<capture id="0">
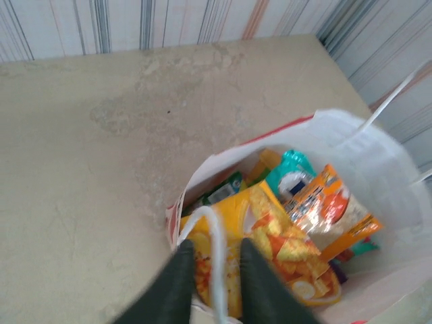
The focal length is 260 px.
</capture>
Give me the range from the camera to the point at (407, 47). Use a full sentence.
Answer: From the viewpoint of this photo, the point at (407, 47) is 63.4 centimeters away.
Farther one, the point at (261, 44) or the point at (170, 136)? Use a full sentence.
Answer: Looking at the point at (261, 44) and the point at (170, 136), the one further back is the point at (261, 44).
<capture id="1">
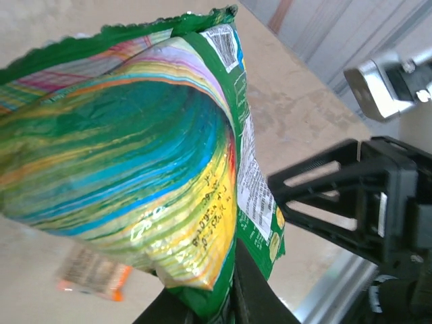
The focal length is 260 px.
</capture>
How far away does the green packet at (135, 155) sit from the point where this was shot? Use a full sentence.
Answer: The distance between the lens and the green packet at (135, 155) is 5.1 centimeters.
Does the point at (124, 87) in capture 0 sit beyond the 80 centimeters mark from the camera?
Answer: No.
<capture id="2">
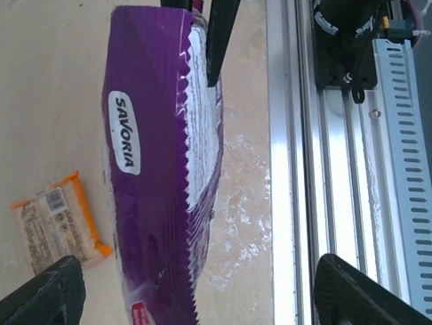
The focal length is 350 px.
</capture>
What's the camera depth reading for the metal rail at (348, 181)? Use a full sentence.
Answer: Judging by eye, the metal rail at (348, 181) is 38.5 centimeters from the camera.
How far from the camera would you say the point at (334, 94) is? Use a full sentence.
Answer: The point at (334, 94) sits 41.5 centimeters from the camera.
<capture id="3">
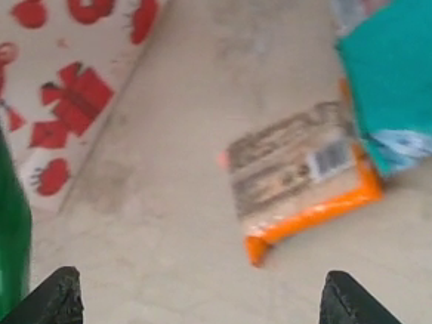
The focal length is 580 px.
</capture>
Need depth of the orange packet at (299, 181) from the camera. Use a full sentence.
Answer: The depth of the orange packet at (299, 181) is 31.0 centimeters.
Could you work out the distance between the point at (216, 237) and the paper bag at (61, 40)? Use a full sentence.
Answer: Taking depth into account, the point at (216, 237) and the paper bag at (61, 40) are 18.1 centimeters apart.
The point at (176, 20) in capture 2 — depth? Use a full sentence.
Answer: Relative to the camera, the point at (176, 20) in capture 2 sits at a depth of 7.5 centimeters.
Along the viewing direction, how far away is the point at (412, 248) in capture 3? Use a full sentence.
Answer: The range from the camera to the point at (412, 248) in capture 3 is 27.8 centimeters.
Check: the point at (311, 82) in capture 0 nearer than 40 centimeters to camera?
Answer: No.
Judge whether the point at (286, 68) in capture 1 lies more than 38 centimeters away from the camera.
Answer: Yes.
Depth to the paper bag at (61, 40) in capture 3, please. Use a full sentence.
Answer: In camera coordinates, the paper bag at (61, 40) in capture 3 has a depth of 41.2 centimeters.
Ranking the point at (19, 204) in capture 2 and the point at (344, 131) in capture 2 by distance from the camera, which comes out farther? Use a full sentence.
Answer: Looking at the point at (19, 204) in capture 2 and the point at (344, 131) in capture 2, the one further back is the point at (344, 131) in capture 2.
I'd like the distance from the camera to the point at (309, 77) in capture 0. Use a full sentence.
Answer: Measured from the camera, the point at (309, 77) in capture 0 is 68.0 centimeters away.
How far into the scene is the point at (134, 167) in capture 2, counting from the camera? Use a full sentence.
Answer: The point at (134, 167) in capture 2 sits 9.0 centimeters from the camera.
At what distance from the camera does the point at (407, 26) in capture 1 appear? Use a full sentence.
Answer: The picture puts the point at (407, 26) in capture 1 at a depth of 45.1 centimeters.
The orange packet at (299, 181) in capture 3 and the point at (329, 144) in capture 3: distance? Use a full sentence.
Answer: The vector from the orange packet at (299, 181) in capture 3 to the point at (329, 144) in capture 3 has a length of 2.5 centimeters.
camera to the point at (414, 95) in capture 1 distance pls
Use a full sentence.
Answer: In camera coordinates, the point at (414, 95) in capture 1 has a depth of 15.3 centimeters.
